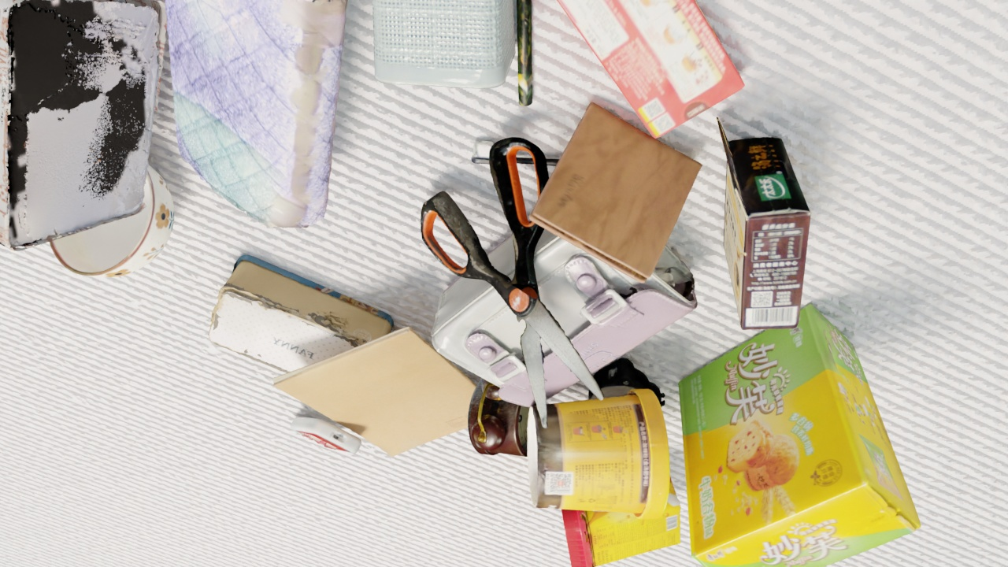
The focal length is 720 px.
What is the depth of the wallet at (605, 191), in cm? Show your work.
Edge pixels: (558, 160), (675, 224)
Physical size ~ 10.0 cm
Apparent size = sqrt((675 - 558)**2 + (224 - 160)**2) = 133 px
Depth = focal length * physical size / apparent size = 720 * 10.0 / 133 = 54.1 cm
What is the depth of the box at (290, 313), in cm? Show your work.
Edge pixels: (233, 266), (391, 331)
Physical size ~ 17.1 cm
Apparent size = sqrt((391 - 233)**2 + (331 - 266)**2) = 171 px
Depth = focal length * physical size / apparent size = 720 * 17.1 / 171 = 72.0 cm
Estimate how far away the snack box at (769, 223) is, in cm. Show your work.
Edge pixels: (761, 137), (772, 328)
Physical size ~ 14.4 cm
Apparent size = sqrt((772 - 761)**2 + (328 - 137)**2) = 191 px
Depth = focal length * physical size / apparent size = 720 * 14.4 / 191 = 54.3 cm
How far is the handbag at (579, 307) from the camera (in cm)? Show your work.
Edge pixels: (470, 372), (669, 247)
Physical size ~ 20.9 cm
Apparent size = sqrt((669 - 470)**2 + (372 - 247)**2) = 235 px
Depth = focal length * physical size / apparent size = 720 * 20.9 / 235 = 64.0 cm
